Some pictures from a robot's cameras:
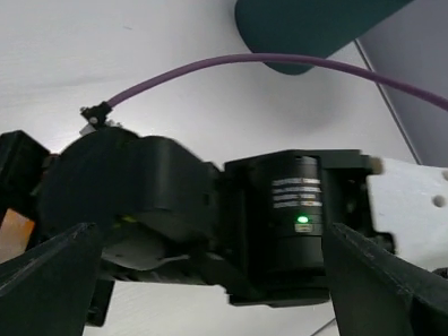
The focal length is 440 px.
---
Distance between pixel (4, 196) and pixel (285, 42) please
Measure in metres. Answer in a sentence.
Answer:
As the crow flies, pixel (4, 196) to pixel (285, 42) is 0.476 m.
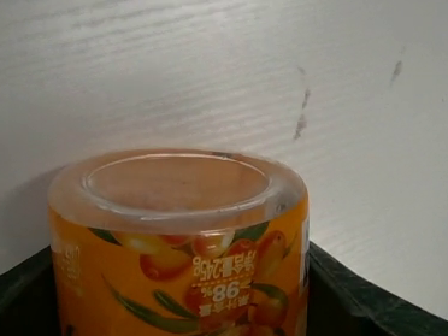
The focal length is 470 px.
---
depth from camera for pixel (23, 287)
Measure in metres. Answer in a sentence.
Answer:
The z-distance from the camera to pixel (23, 287) is 0.096 m.
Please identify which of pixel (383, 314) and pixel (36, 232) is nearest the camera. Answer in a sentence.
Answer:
Of the two, pixel (383, 314) and pixel (36, 232), the one nearest the camera is pixel (383, 314).
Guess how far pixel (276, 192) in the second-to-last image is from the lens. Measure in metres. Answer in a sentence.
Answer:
The range from the camera to pixel (276, 192) in the second-to-last image is 0.234 m.
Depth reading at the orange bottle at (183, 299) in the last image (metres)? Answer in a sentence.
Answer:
In camera coordinates, the orange bottle at (183, 299) in the last image has a depth of 0.097 m.
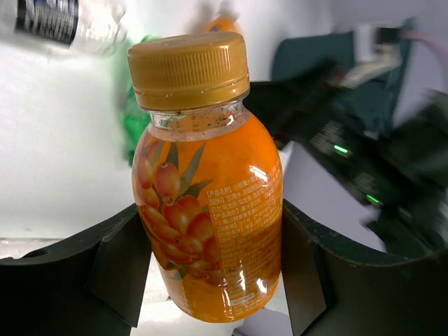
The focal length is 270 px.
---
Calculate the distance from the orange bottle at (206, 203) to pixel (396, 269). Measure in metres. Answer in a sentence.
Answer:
From the orange bottle at (206, 203) to pixel (396, 269) it is 0.059 m.
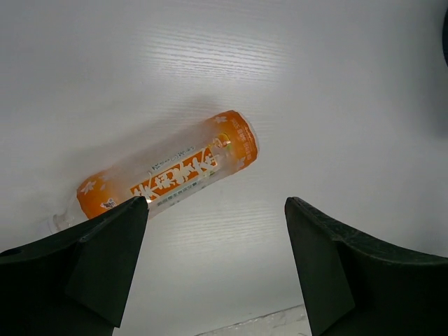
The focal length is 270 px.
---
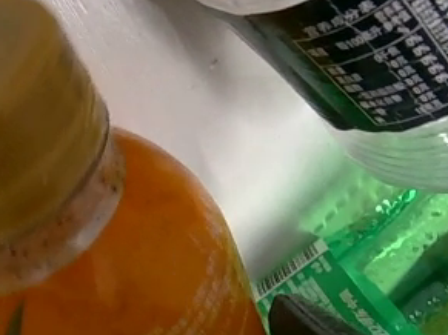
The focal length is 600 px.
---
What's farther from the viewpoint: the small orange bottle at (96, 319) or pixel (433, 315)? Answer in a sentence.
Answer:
Between the small orange bottle at (96, 319) and pixel (433, 315), the one lying at greater depth is pixel (433, 315).
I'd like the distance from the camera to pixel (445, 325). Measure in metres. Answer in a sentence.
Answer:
Measured from the camera, pixel (445, 325) is 0.197 m away.
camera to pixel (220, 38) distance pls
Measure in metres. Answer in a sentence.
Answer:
Seen from the camera, pixel (220, 38) lies at a depth of 0.146 m.
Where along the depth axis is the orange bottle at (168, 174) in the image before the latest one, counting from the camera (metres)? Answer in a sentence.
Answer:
From where the picture was taken, the orange bottle at (168, 174) in the image before the latest one is about 0.255 m away.
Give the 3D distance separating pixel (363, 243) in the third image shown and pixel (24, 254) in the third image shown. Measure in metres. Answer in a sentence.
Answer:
Between pixel (363, 243) in the third image shown and pixel (24, 254) in the third image shown, the distance is 0.744 m.
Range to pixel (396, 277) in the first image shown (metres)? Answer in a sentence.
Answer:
The estimated depth of pixel (396, 277) in the first image shown from the camera is 0.093 m.
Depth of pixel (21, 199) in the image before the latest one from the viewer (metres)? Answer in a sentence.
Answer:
Pixel (21, 199) in the image before the latest one is at a depth of 0.264 m.
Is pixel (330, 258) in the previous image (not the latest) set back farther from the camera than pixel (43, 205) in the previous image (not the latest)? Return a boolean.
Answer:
false
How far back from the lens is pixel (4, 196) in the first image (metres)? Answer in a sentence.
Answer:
Measured from the camera, pixel (4, 196) in the first image is 0.270 m away.
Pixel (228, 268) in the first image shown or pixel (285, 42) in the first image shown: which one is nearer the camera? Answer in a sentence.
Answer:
Out of pixel (228, 268) in the first image shown and pixel (285, 42) in the first image shown, closest to the camera is pixel (228, 268) in the first image shown.
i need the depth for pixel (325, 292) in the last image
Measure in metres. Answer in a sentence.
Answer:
In camera coordinates, pixel (325, 292) in the last image has a depth of 0.200 m.
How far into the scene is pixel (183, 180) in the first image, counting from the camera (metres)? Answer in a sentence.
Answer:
Looking through the camera, pixel (183, 180) in the first image is about 0.201 m away.
